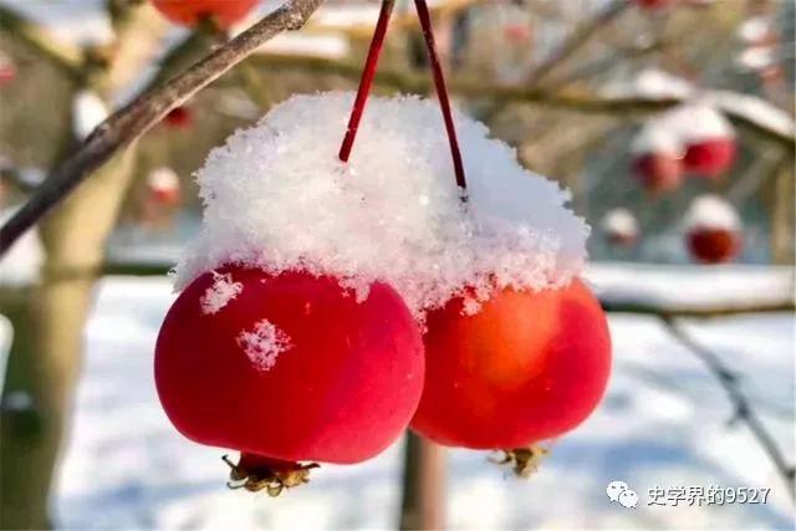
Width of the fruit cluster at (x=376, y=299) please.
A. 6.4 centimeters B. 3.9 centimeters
B. 3.9 centimeters

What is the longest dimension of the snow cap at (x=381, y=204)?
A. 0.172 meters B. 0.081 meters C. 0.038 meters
C. 0.038 meters

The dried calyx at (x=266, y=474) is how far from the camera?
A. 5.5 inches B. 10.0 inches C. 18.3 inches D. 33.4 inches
A. 5.5 inches

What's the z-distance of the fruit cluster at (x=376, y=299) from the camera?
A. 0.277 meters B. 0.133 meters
B. 0.133 meters

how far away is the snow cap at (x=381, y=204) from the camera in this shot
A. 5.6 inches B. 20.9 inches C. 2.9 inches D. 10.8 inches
A. 5.6 inches

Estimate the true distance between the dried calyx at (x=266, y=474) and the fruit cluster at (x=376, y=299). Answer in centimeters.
2.1 centimeters.

